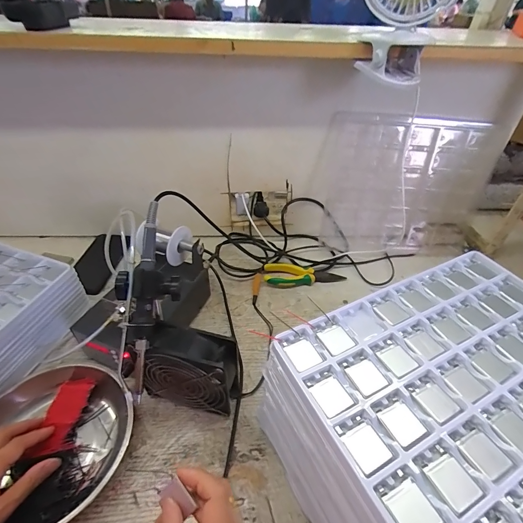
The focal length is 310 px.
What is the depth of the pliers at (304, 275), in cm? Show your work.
Edges: (263, 277), (346, 277)
Actual span across the line of sight ≈ 15.7 cm
Span in the image = 346 - 263 = 83 px
Depth = focal length * actual span / span in the image = 310 * 15.7 / 83 = 58.6 cm
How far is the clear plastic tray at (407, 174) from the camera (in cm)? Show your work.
Edges: (324, 144), (489, 142)
Actual span across the line of sight ≈ 32.4 cm
Span in the image = sqrt((489 - 324)^2 + (144 - 142)^2) = 165 px
Depth = focal length * actual span / span in the image = 310 * 32.4 / 165 = 60.9 cm
